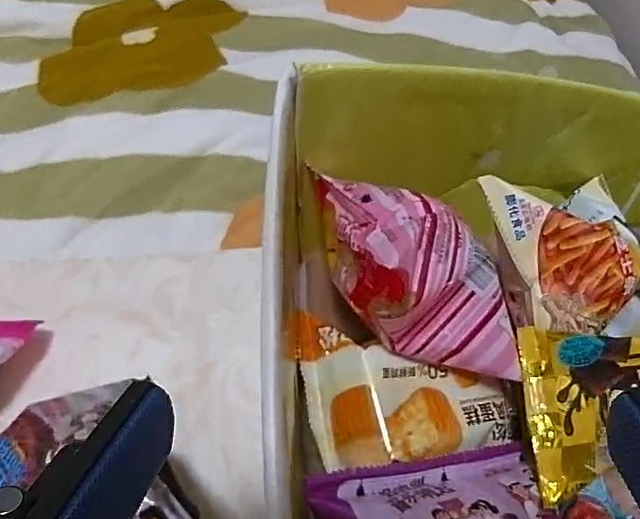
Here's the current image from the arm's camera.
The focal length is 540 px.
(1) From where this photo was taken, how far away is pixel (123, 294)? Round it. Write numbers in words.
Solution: thirty-one centimetres
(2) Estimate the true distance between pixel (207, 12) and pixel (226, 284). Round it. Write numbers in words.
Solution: fifty-two centimetres
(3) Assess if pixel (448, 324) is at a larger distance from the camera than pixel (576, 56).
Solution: no
